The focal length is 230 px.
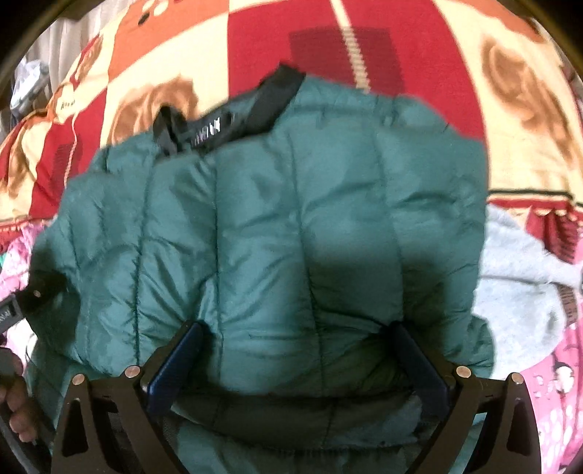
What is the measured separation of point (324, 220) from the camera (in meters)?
0.120

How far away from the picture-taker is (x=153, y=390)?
5.5cm

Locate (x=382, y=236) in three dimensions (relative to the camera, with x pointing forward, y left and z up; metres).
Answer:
(0.112, -0.048, 0.001)

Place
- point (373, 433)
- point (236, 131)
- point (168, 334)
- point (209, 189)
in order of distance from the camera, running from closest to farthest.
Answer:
point (373, 433), point (168, 334), point (209, 189), point (236, 131)

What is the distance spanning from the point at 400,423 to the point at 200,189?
0.182m

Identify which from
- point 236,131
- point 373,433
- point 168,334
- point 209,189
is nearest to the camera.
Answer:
point 373,433

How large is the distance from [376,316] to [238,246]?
0.081 meters

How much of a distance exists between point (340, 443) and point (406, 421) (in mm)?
35

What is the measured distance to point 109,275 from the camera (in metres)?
0.119

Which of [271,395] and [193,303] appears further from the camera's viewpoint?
[193,303]

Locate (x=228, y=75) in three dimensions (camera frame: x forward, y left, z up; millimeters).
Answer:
(200, 70, 184)

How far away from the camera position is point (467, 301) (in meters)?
0.098

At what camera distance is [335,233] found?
0.115 metres

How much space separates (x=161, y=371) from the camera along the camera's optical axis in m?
0.065

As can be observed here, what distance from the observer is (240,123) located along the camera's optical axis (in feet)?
0.570

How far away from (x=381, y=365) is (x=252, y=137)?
0.172 m

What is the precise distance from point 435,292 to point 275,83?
0.199m

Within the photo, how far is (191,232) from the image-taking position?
0.125 meters

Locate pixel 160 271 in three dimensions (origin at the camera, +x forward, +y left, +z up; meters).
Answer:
(0.116, 0.077, -0.019)

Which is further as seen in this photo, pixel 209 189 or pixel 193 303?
pixel 209 189

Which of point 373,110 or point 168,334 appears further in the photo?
point 373,110

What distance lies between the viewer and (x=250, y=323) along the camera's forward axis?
0.345ft

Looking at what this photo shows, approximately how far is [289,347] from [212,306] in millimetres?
47
